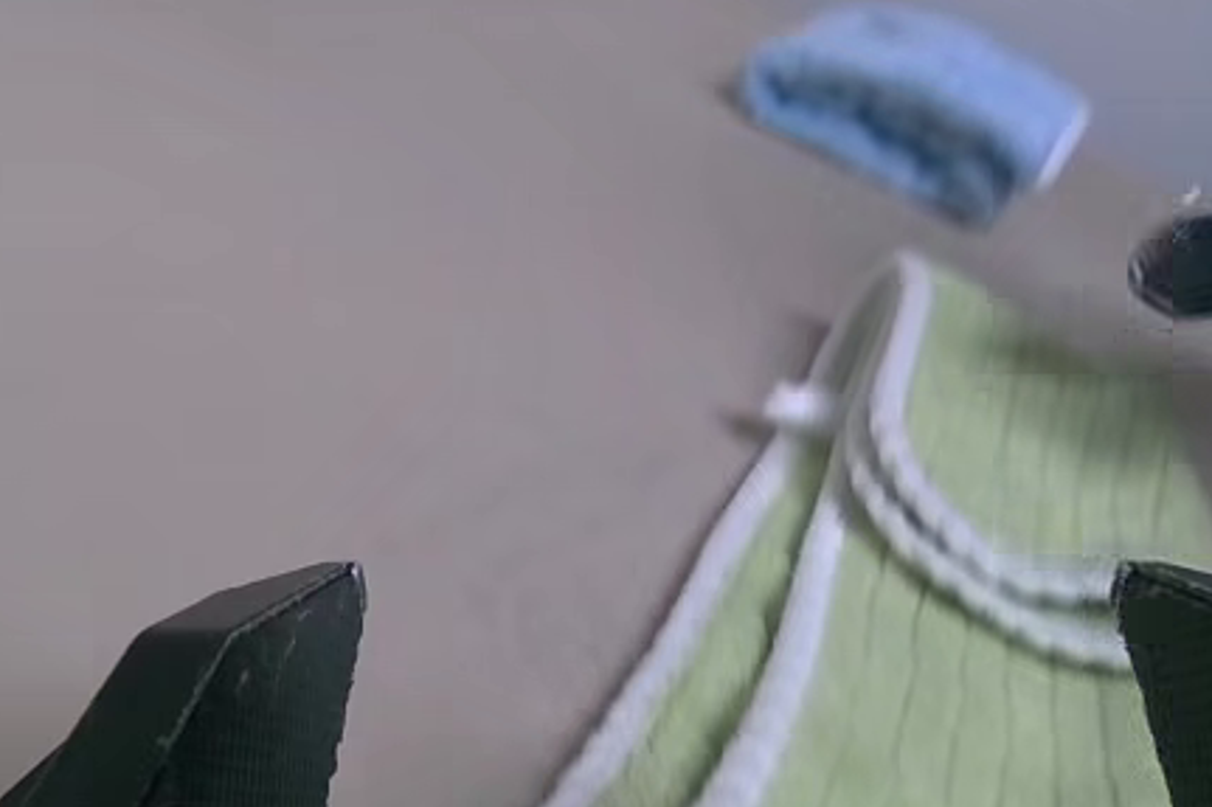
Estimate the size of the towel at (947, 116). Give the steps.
Actual size ≈ 14.6 cm
Edge pixels: (785, 37), (1058, 170)
Size in the image = sqrt((1058 - 785)^2 + (170 - 37)^2) = 304 px
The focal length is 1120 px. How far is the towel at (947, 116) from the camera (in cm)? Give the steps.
Depth = focal length * actual size / size in the image = 1120 * 14.6 / 304 = 53.8 cm
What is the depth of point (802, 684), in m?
0.235
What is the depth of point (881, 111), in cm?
53.7
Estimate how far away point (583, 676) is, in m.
0.222
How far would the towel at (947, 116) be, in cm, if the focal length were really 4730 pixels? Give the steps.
Depth = focal length * actual size / size in the image = 4730 * 14.6 / 304 = 227.2 cm
